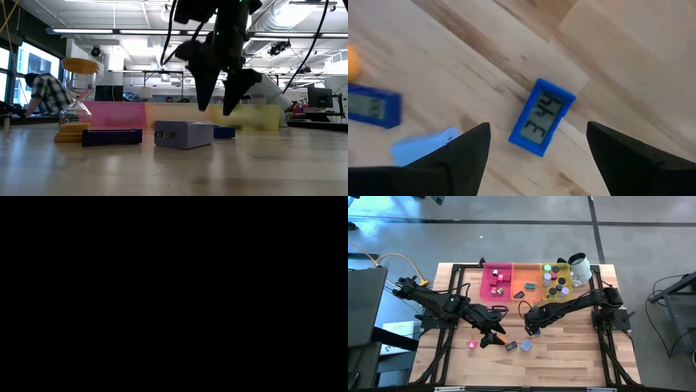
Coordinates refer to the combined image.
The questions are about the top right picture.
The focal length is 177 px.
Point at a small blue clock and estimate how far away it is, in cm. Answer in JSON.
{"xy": [542, 118], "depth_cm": 15.4}
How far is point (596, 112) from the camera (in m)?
0.158
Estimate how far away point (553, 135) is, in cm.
16.7
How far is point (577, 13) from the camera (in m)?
0.145
